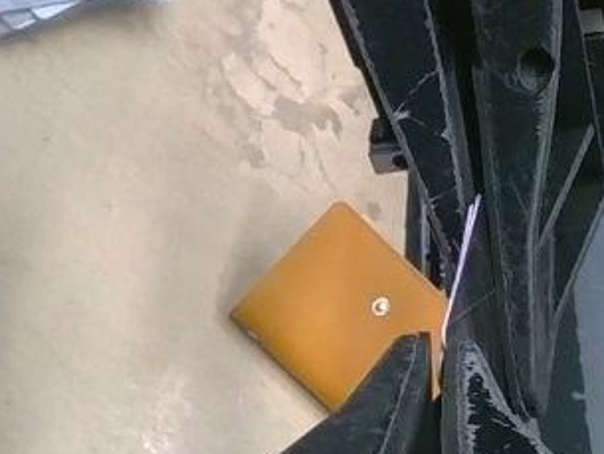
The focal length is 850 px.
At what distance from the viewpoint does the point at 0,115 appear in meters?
0.424

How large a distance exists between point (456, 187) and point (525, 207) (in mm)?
17

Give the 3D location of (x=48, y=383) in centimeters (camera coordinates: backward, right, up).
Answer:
(-37.4, -10.0, -6.3)

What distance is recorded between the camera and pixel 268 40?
1.788 feet

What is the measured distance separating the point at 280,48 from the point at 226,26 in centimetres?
3.6

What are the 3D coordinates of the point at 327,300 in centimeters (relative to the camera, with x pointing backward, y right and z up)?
(-42.9, 1.4, -3.6)

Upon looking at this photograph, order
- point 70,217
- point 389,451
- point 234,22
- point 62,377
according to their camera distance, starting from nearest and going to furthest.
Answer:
point 389,451
point 62,377
point 70,217
point 234,22

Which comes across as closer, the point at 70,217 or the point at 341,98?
the point at 70,217

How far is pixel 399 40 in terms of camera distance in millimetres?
195

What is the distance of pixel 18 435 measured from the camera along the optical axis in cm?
35.8

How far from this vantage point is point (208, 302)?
1.412ft

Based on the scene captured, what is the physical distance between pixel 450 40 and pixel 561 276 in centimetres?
6.7

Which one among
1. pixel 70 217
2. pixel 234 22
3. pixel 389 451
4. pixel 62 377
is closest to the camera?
pixel 389 451

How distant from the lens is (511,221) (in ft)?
0.621

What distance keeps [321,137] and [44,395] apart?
22.8cm

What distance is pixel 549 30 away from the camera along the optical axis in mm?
182

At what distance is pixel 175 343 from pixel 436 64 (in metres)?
0.250

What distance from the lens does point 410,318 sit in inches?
17.21

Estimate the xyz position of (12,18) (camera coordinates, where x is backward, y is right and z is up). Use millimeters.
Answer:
(-431, -131, 97)

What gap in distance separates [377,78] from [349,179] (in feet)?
1.057

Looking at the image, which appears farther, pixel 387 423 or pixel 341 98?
pixel 341 98

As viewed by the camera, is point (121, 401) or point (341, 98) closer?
point (121, 401)

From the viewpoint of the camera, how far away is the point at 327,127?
0.533 meters
